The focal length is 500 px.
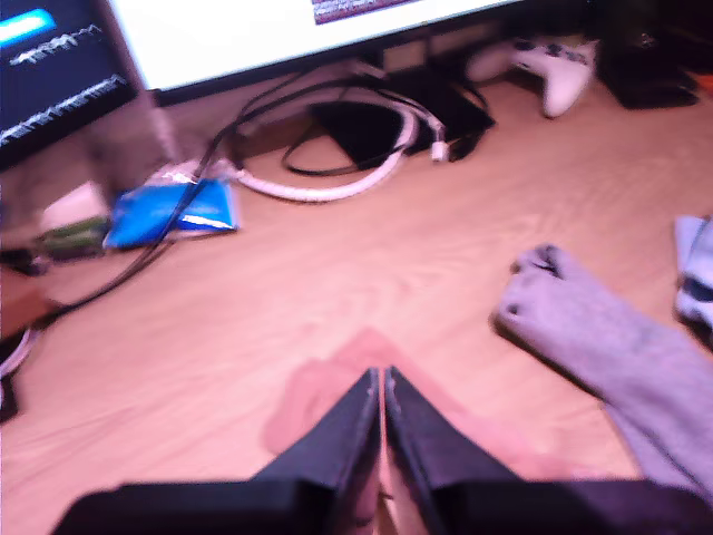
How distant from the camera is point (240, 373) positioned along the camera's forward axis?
1.255 feet

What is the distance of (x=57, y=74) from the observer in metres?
0.385

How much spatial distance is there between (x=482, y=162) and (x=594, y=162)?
0.115 m

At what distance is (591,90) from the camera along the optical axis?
2.109 feet

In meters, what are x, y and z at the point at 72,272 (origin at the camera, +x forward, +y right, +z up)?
(0.470, -0.270, 0.001)

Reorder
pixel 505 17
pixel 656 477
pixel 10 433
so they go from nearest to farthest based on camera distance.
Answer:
1. pixel 656 477
2. pixel 10 433
3. pixel 505 17

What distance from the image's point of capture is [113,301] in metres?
0.444

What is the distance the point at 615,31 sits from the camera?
2.168 feet

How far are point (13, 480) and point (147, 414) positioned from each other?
0.298ft

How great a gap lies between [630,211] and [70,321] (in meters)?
0.513

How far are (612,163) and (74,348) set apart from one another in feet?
1.773

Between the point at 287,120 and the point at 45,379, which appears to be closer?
the point at 45,379

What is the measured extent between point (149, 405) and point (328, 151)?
0.344 metres

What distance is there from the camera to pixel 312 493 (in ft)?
0.207

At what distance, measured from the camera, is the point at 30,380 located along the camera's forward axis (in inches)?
15.35

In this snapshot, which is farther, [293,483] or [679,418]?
[679,418]

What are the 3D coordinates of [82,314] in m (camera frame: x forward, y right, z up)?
(0.435, -0.241, -0.035)

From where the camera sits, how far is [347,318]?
16.29 inches

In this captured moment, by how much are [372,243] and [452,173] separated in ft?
0.449

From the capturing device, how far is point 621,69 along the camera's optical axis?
2.053ft

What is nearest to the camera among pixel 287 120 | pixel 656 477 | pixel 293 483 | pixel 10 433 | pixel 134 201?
pixel 293 483

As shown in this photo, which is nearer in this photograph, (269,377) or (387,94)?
(269,377)

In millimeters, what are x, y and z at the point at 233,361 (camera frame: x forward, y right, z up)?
(391, -102, -68)
